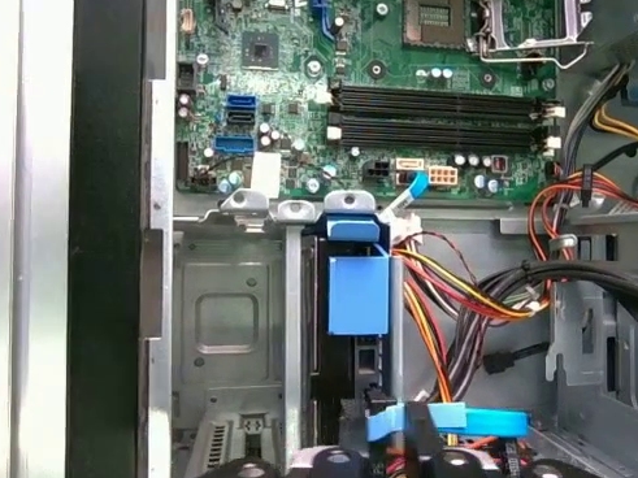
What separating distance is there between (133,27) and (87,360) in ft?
0.313

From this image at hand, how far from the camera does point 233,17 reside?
311 millimetres

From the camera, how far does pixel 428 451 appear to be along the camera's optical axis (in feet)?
0.392

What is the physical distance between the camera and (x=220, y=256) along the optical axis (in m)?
0.323

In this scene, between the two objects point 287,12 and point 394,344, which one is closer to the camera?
point 394,344

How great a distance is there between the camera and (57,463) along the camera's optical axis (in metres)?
0.314

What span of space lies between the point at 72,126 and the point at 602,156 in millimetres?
341

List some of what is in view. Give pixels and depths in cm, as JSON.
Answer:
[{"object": "grey metal bay walls", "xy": [231, 324], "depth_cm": 32.3}]

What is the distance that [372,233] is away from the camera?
0.554ft

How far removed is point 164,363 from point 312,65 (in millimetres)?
218

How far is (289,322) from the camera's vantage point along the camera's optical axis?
17.4 centimetres

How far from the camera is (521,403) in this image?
13.69 inches

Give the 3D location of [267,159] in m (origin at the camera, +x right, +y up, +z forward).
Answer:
(-0.025, 0.040, 0.256)

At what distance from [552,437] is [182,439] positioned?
22.9 cm

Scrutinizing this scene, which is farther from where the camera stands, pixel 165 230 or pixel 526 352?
pixel 526 352

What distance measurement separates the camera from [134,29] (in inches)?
5.91

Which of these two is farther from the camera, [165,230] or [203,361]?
[203,361]

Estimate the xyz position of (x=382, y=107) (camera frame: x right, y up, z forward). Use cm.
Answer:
(4.0, 8.2, 31.6)
